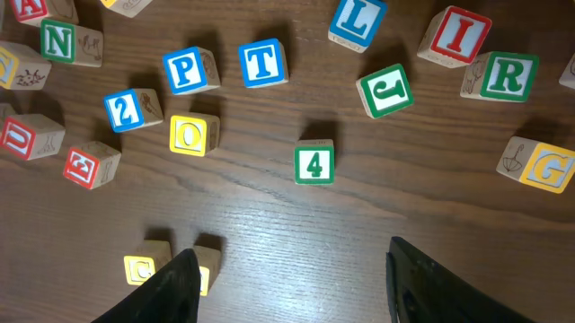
If the wooden letter block at (535, 162) is struck on the side facing toward the yellow-faced cube at (208, 255), which way does it get knocked from the camera's view, left or right? right
If I want to set a napkin beside the yellow-faced cube at (208, 255) on the side facing the wooden letter block at (535, 162), which side of the yellow-faced cube at (208, 255) is that in the image, right or left? right
In the camera image, which side of the red-bordered cube at (458, 30), right or left, is the one farther from the gripper? right
